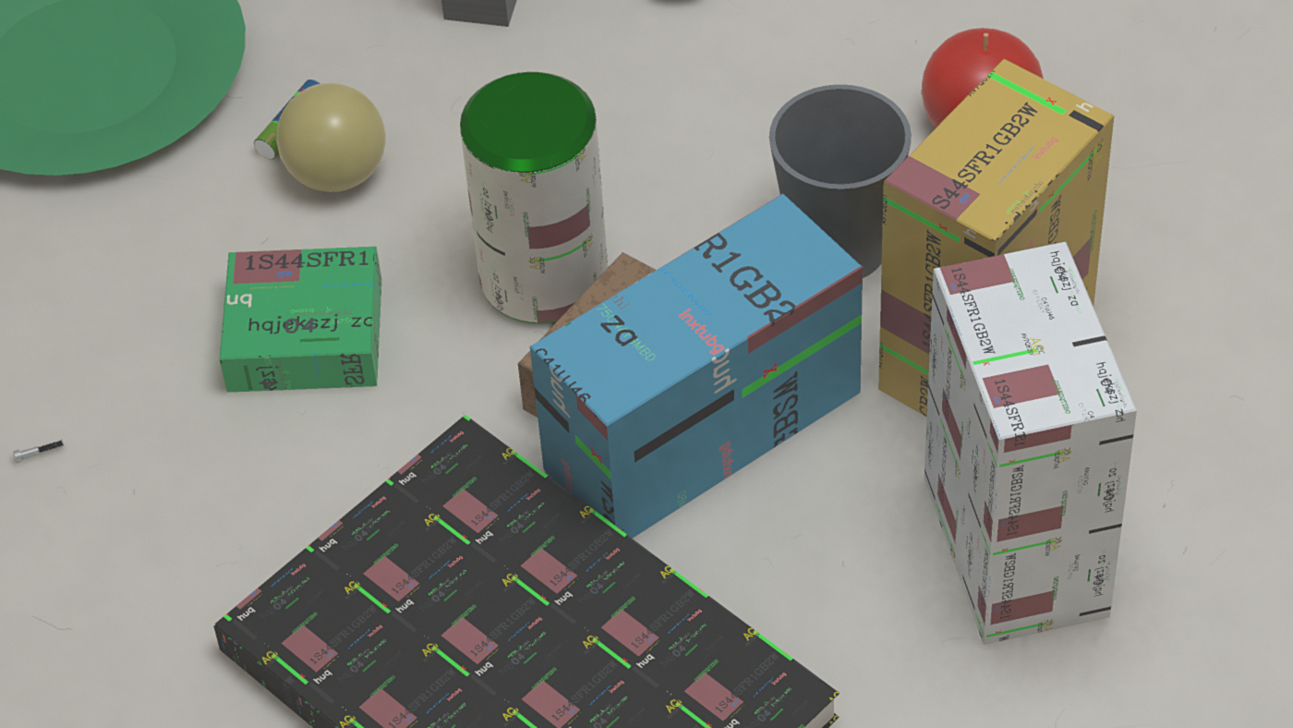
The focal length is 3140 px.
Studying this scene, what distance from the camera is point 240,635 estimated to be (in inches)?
57.19

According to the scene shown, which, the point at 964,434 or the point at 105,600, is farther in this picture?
the point at 105,600

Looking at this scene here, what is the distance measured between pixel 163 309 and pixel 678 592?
1.082 ft

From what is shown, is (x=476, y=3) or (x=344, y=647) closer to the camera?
(x=344, y=647)

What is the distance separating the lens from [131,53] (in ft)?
5.634

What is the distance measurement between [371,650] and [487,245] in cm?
22.5

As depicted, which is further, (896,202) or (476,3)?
(476,3)

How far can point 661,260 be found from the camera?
161.3 cm

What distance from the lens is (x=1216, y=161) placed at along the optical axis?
64.55 inches

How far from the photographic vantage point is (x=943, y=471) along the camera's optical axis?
146.7cm

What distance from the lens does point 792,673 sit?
1427mm

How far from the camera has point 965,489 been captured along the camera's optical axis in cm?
142.4

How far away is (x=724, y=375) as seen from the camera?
1.461 metres

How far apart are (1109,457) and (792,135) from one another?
0.960 ft

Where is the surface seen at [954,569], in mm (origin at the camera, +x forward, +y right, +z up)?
(1484, 146, -97)

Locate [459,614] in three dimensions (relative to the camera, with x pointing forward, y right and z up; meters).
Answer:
(1.455, -0.087, -0.116)

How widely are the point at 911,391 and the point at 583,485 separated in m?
0.171
